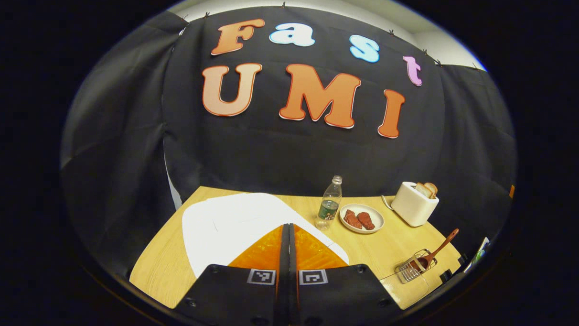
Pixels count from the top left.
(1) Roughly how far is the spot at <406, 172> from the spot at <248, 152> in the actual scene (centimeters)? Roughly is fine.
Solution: 96
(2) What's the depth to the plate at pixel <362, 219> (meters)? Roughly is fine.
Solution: 0.52
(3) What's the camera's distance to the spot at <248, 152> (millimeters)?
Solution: 716
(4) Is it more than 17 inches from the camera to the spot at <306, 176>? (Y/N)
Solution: Y
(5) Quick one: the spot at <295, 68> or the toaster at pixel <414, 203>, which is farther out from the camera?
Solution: spot at <295, 68>
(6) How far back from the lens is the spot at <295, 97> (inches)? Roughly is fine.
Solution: 24
